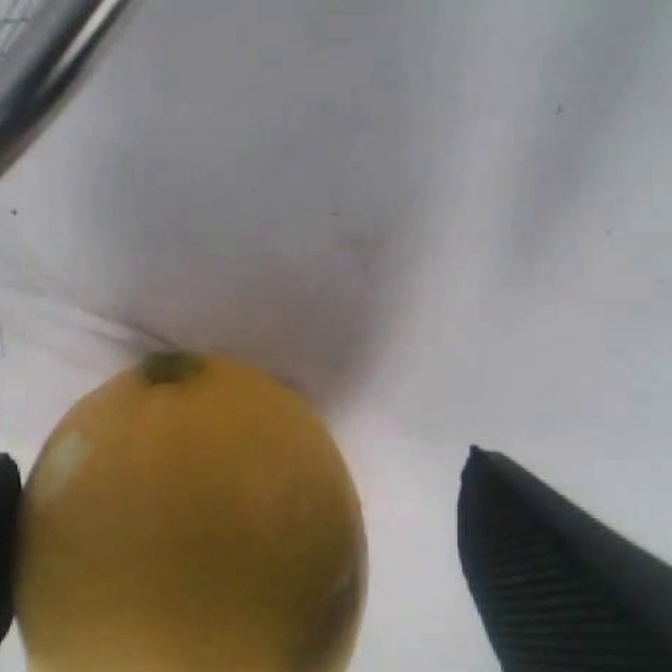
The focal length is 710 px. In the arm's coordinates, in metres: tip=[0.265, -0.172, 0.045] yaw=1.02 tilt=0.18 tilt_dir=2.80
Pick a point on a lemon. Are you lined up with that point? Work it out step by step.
Lemon: pixel (194, 534)
Going straight down, the gripper lands at: (243, 502)
Offset right in the picture ≈ -0.006 m
Offset up in the picture ≈ 0.007 m, ignoring height (the point only appears below the landing spot because of the viewpoint)
Picture right, in the arm's axes = (cos(yaw), sin(yaw)) = (cos(1.02), sin(1.02)) = (0.523, 0.852)
Picture up, in the arm's axes = (-sin(yaw), cos(yaw)) = (-0.852, 0.523)
Move = offset right * picture right + offset up * picture up = -0.006 * (0.523, 0.852) + 0.007 * (-0.852, 0.523) = (-0.009, -0.001) m
Goal = tip + move = (0.265, -0.172) + (-0.009, -0.001) = (0.256, -0.173) m
Length of the move = sqrt((-0.009)^2 + (-0.001)^2) = 0.009 m
Lined up (within 0.02 m)? 0.009 < 0.02, so yes
